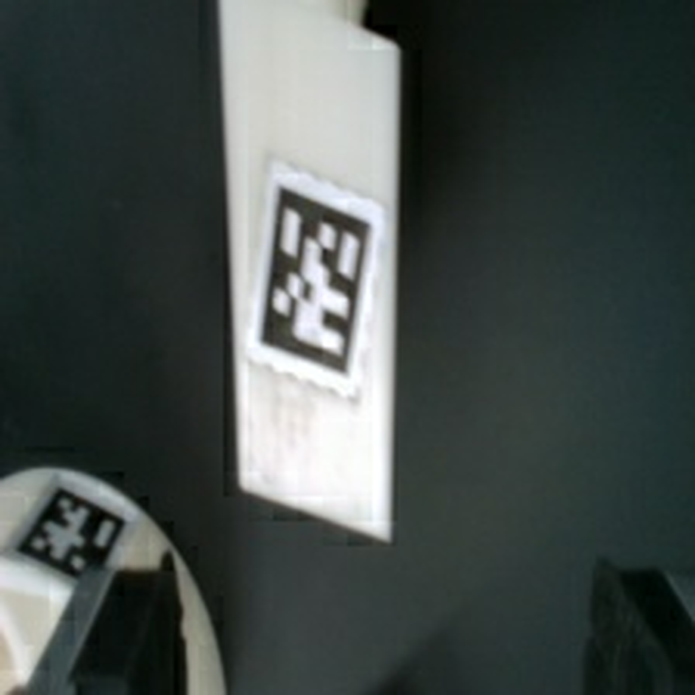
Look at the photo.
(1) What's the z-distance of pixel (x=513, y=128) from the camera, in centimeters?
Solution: That's 13.5 cm.
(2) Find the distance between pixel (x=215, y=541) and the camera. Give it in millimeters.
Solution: I'd say 154 mm.
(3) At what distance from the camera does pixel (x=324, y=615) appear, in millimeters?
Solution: 159 mm, roughly.
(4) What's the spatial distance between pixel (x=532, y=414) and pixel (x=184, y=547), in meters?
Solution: I'd say 0.110 m.
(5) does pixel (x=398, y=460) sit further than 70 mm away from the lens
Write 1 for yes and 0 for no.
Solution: 1
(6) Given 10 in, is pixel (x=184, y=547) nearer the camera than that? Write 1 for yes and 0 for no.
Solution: 1
